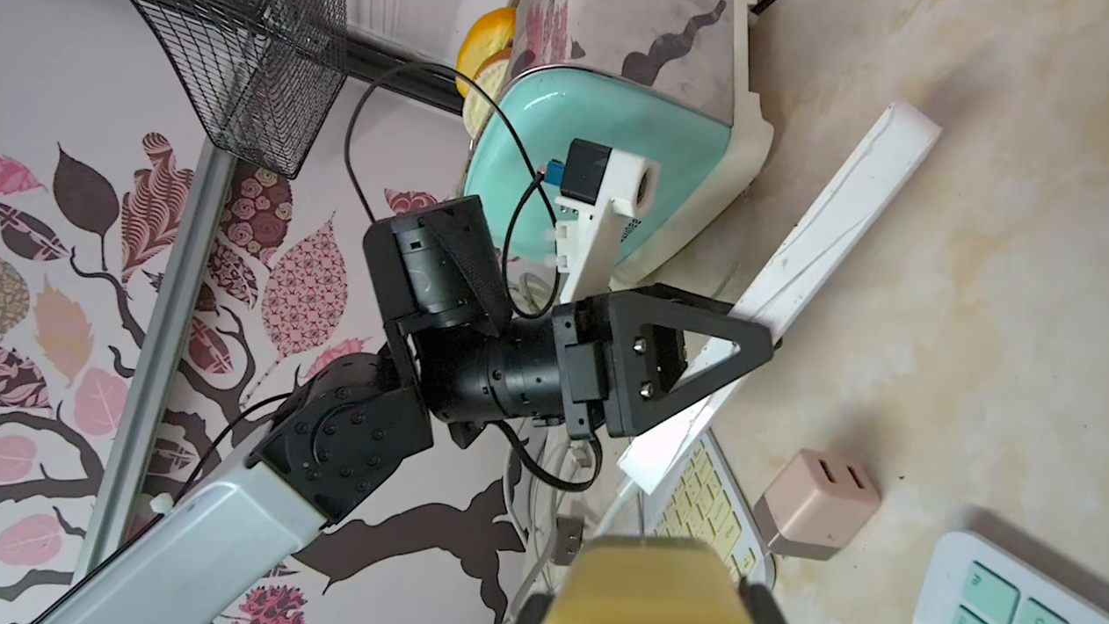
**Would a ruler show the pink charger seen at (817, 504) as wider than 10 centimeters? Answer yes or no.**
No.

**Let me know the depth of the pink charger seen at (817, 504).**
Estimated at 10.6 inches.

